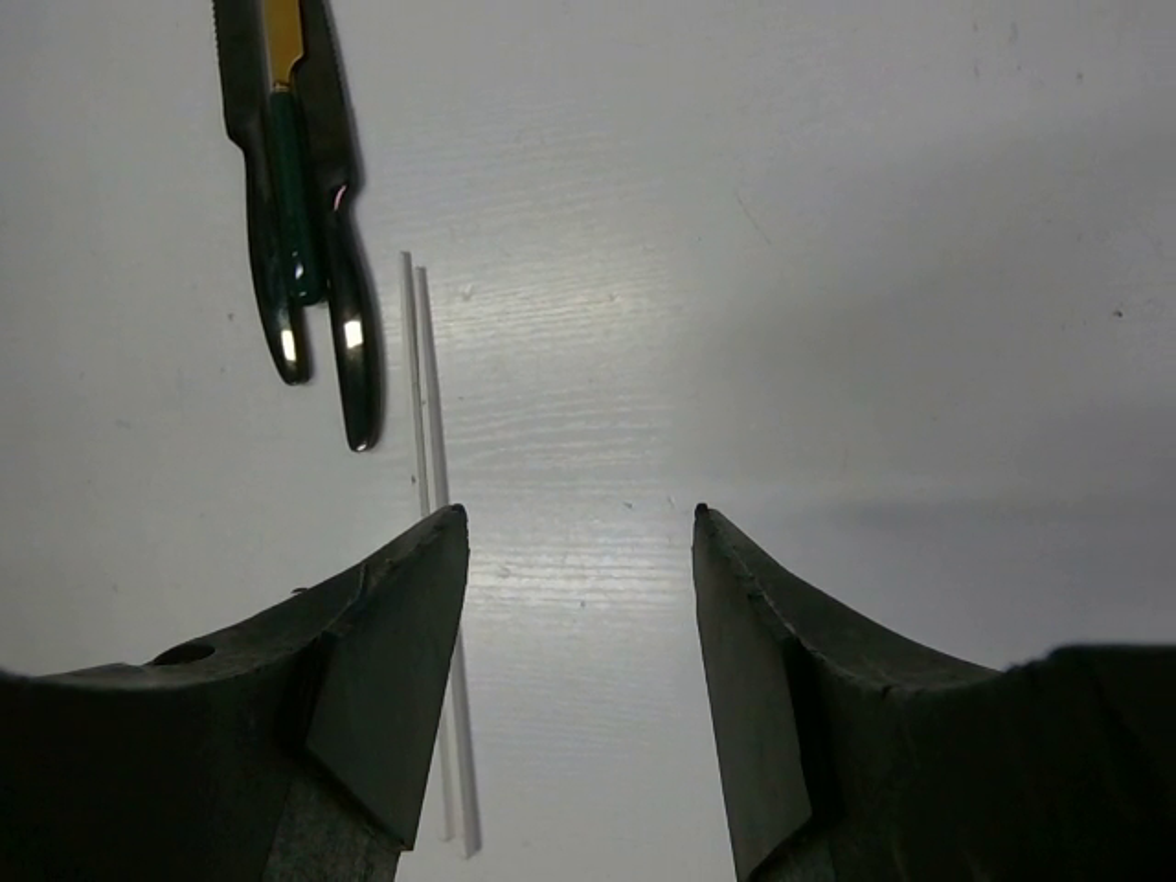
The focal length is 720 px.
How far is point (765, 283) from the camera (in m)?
0.24
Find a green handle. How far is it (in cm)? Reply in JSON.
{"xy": [291, 164], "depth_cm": 27.4}
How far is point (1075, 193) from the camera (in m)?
0.21
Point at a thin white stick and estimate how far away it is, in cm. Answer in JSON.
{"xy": [454, 735], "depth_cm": 28.3}
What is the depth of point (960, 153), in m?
0.22
